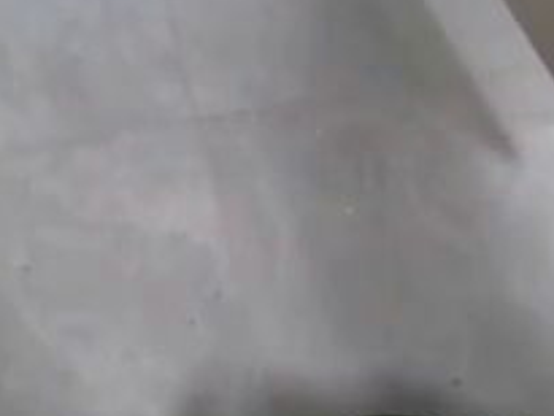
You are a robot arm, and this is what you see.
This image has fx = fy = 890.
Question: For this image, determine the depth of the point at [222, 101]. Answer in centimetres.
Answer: Around 87.3 centimetres.

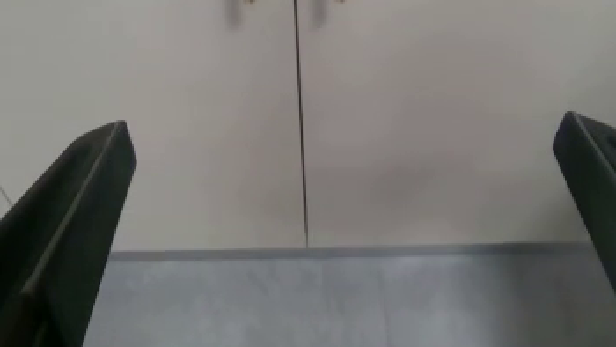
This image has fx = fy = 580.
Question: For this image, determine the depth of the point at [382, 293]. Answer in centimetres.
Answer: Around 91.3 centimetres.

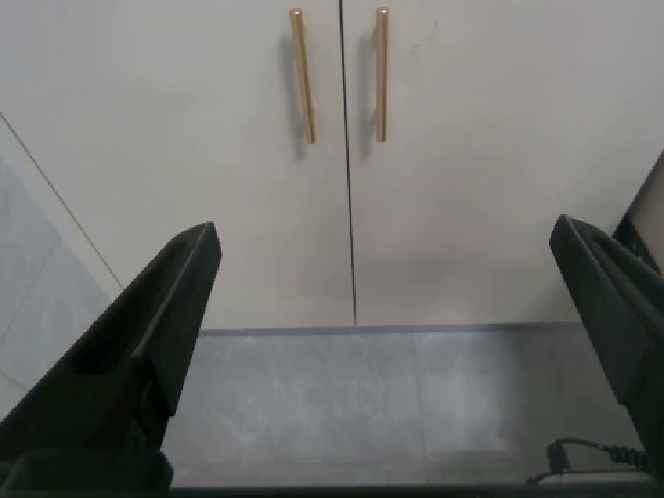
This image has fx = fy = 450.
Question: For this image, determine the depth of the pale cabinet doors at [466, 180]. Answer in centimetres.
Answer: Around 56.6 centimetres.

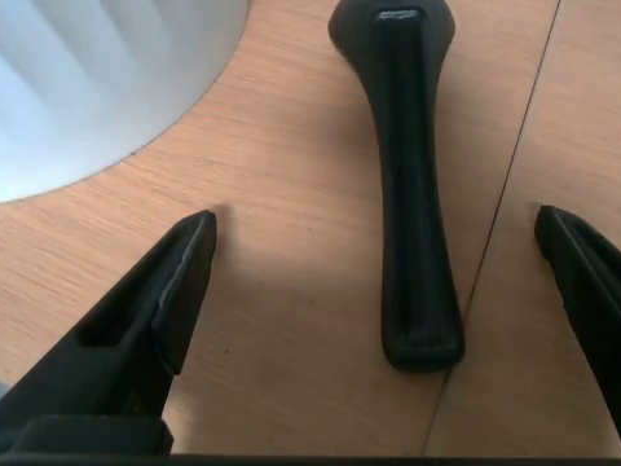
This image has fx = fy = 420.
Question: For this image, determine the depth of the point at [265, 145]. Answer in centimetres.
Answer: Around 14.8 centimetres.

